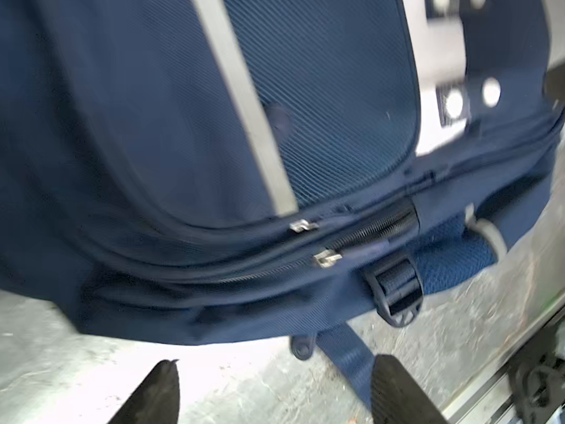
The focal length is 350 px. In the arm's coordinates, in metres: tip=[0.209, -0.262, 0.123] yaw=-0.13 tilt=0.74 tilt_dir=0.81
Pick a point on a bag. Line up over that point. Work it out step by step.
Bag: pixel (292, 46)
Spot straight below the gripper: (193, 321)
Error right in the picture ≈ 0.031 m
Error up in the picture ≈ 0.113 m
Picture right, in the arm's axes = (cos(yaw), sin(yaw)) = (cos(-0.13), sin(-0.13)) = (0.992, -0.130)
Picture up, in the arm's axes = (-sin(yaw), cos(yaw)) = (0.130, 0.992)
Move = error right × picture right + error up × picture up = 0.031 × (0.992, -0.130) + 0.113 × (0.130, 0.992) = (0.045, 0.108) m
Target = tip + move = (0.209, -0.262) + (0.045, 0.108) = (0.254, -0.154) m
Length of the move = √(0.045² + 0.108²) = 0.117 m
Lined up before the move (within 0.02 m)? 0.117 ≥ 0.02, so no
